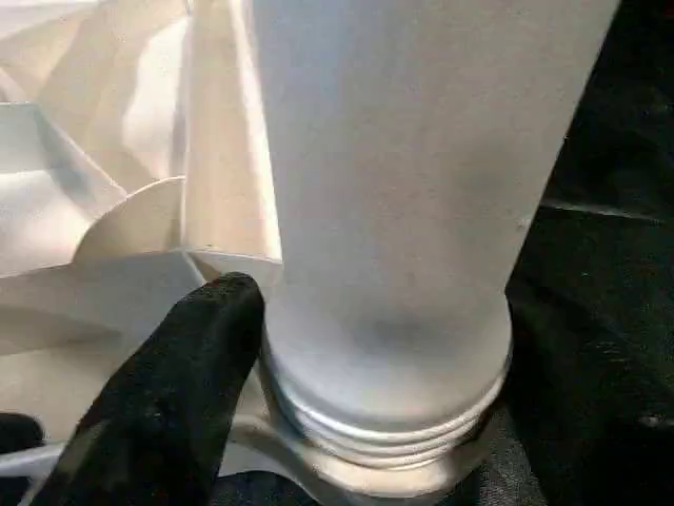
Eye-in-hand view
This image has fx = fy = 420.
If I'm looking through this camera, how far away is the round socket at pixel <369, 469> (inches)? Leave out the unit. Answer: 3.0
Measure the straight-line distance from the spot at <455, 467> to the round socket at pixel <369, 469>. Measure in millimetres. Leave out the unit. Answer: 16
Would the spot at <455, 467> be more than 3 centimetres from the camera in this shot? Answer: yes
